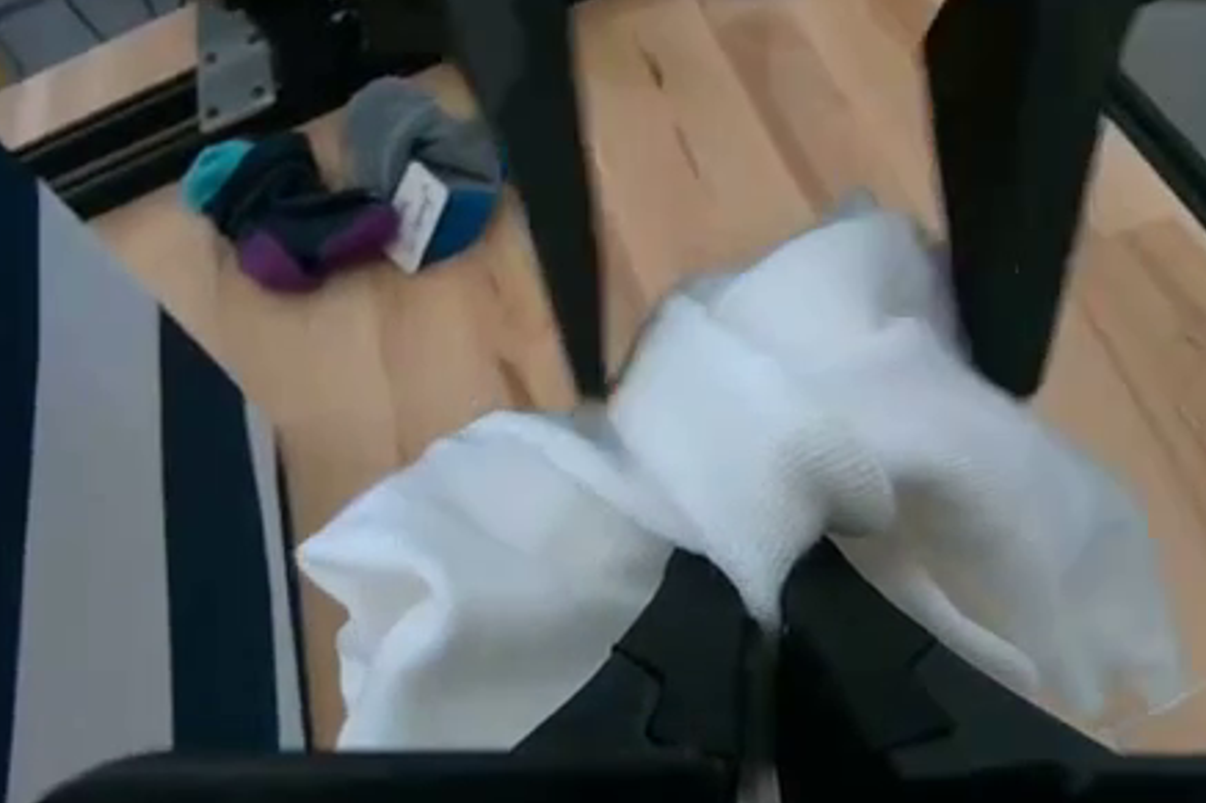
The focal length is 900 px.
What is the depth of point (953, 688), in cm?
6.7
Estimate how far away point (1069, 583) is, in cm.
12.0
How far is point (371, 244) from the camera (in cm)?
46.9
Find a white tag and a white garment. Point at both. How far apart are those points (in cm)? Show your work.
White tag: pixel (420, 197), depth ≈ 46.0 cm
White garment: pixel (801, 426), depth ≈ 10.2 cm
Difference in the image plane ≈ 18.5 cm
Depth difference = 46.0 − 10.2 = 35.8 cm
Total distance = √(difference in the image plane² + depth difference²) = √(18.5² + 35.8²) = 40.3 cm
